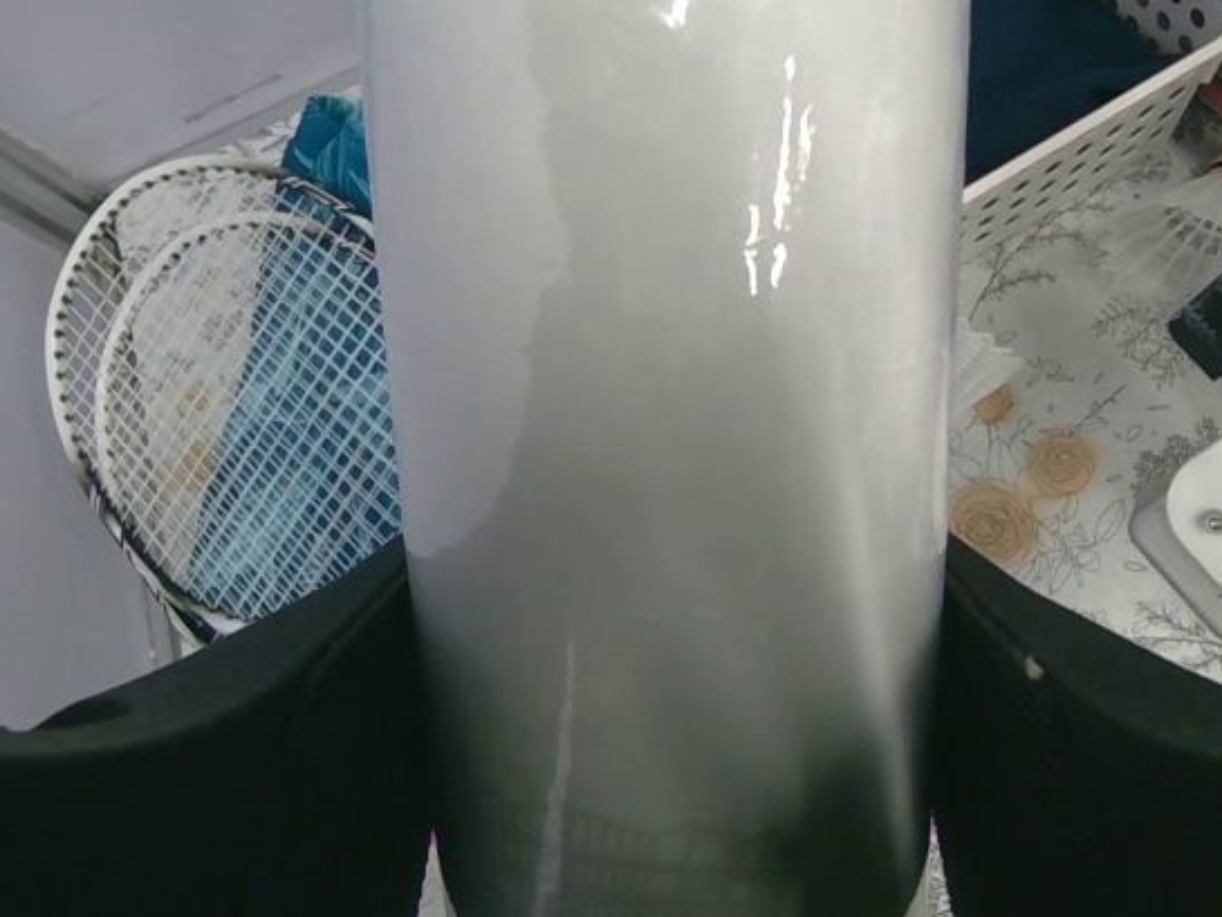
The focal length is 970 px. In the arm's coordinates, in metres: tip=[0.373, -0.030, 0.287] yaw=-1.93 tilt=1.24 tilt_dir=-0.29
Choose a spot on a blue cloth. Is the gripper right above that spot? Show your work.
Blue cloth: at (1057, 54)
Spot straight below the gripper: (688, 523)
Offset right in the image ≈ 0.115 m
Offset up in the image ≈ 0.246 m
Image right, in the arm's axes = (cos(yaw), sin(yaw)) = (cos(-1.93), sin(-1.93)) = (-0.352, -0.936)
Image up, in the arm's axes = (-sin(yaw), cos(yaw)) = (0.936, -0.352)
Move = offset right × image right + offset up × image up = 0.115 × (-0.352, -0.936) + 0.246 × (0.936, -0.352) = (0.190, -0.194) m
Target = tip + move = (0.373, -0.030) + (0.190, -0.194) = (0.563, -0.224) m
Length of the move = √(0.190² + (-0.194)²) = 0.272 m
Lined up (within 0.02 m)? 0.272 ≥ 0.02, so no
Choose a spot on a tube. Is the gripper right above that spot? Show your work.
Tube: at (667, 23)
Spot straight below the gripper: (688, 523)
Offset right in the image ≈ 0.016 m, after correcting for the viewing angle (in raw pixels, the point is left of the landing spot)
Offset up in the image ≈ 0.020 m
Image right, in the arm's axes = (cos(yaw), sin(yaw)) = (cos(-1.93), sin(-1.93)) = (-0.352, -0.936)
Image up, in the arm's axes = (-sin(yaw), cos(yaw)) = (0.936, -0.352)
Move = offset right × image right + offset up × image up = 0.016 × (-0.352, -0.936) + 0.020 × (0.936, -0.352) = (0.013, -0.022) m
Target = tip + move = (0.373, -0.030) + (0.013, -0.022) = (0.386, -0.052) m
Length of the move = √(0.013² + (-0.022)²) = 0.026 m
Lined up (within 0.02 m)? 0.026 ≥ 0.02, so no
